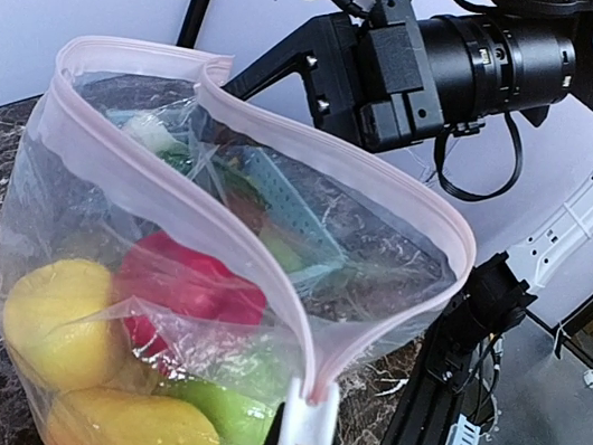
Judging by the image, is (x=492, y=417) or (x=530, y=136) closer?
(x=492, y=417)

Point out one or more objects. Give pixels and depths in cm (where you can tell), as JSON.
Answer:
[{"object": "white slider", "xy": [309, 418], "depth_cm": 7.0}, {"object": "yellow lemon", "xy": [53, 321], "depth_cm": 13.5}, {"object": "red fruit", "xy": [191, 284]}, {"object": "orange-yellow pepper", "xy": [133, 443], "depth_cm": 11.8}, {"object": "green apple", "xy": [228, 410]}]

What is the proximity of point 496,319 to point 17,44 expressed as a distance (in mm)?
795

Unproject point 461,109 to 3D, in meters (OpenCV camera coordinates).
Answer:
(0.079, -0.054, 0.166)

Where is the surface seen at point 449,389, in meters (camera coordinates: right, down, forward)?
(0.197, 0.217, 0.438)

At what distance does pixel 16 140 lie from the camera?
1.423ft

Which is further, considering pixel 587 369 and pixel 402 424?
pixel 587 369

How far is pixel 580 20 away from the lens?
149 millimetres

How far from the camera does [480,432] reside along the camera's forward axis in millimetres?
408

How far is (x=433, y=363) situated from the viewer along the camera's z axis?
0.456 meters

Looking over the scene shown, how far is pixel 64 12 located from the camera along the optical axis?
484 mm

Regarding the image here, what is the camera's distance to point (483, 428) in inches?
16.28

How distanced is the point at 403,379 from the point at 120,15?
29.64 inches

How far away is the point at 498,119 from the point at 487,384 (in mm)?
419

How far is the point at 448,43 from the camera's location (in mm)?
152

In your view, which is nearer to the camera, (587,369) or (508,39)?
(508,39)

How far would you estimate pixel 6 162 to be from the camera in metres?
0.401

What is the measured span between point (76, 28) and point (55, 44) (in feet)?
0.155
